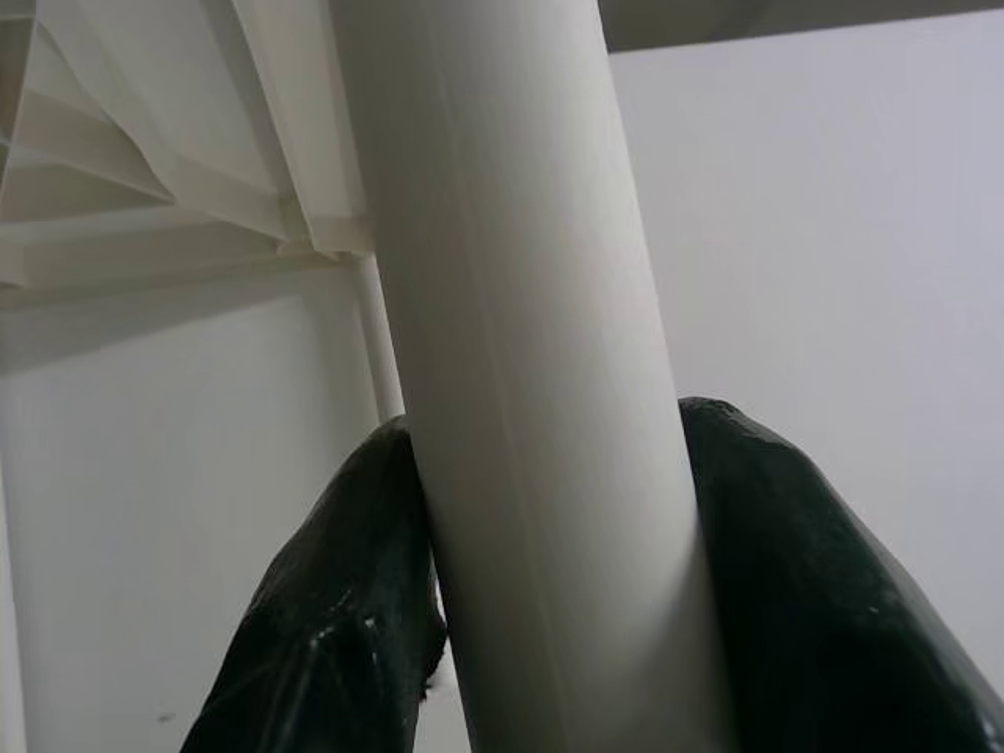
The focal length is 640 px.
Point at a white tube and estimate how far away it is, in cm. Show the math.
Location: (521, 289)
Endpoints: (404, 398), (663, 348)
Size in the image = sqrt((663 - 404)^2 + (398 - 348)^2) = 264 px
Real size ≈ 3.0 cm
Depth = focal length * real size / size in the image = 640 * 3.0 / 264 = 7.3 cm
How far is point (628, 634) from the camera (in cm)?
6.4
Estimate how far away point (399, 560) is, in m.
0.065
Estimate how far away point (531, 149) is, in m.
0.067
